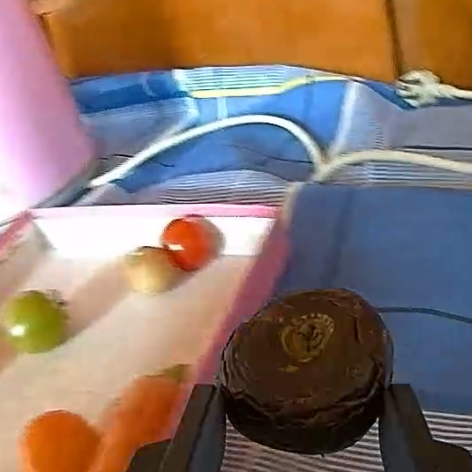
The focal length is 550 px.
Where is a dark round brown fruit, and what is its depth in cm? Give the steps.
Position in the image: (304, 371)
Edges: (222, 357), (388, 381)
Apparent size = √((388 - 222)² + (381 - 357)²) = 168 px
True size ≈ 3.8 cm
Depth = focal length · true size / apparent size = 550 · 3.8 / 168 = 12.4 cm
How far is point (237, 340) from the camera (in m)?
0.126
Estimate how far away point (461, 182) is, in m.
0.319
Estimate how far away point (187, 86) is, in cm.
49.0
